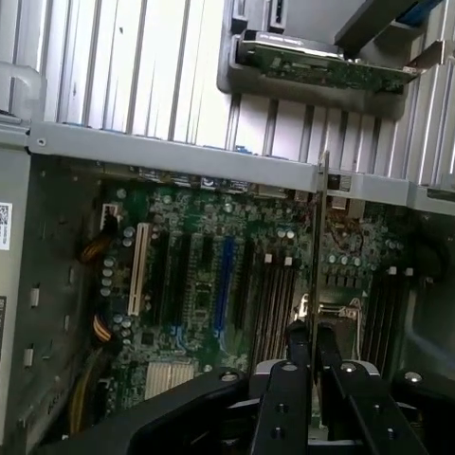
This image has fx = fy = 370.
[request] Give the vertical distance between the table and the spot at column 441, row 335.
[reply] It's 7.6 cm up.
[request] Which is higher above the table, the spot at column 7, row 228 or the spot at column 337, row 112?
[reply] The spot at column 7, row 228 is higher.
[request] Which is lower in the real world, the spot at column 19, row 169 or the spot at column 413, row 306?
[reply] The spot at column 413, row 306 is lower.
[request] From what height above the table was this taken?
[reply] The camera is at 38.6 cm.
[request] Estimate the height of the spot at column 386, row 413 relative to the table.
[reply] It's 31.3 cm up.
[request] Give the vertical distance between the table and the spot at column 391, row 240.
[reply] Its height is 1.5 cm.
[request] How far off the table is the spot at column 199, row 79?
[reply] It's 0.0 cm up.
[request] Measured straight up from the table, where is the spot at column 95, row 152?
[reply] Its height is 16.3 cm.
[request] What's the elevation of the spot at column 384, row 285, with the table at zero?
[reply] It's 1.7 cm up.
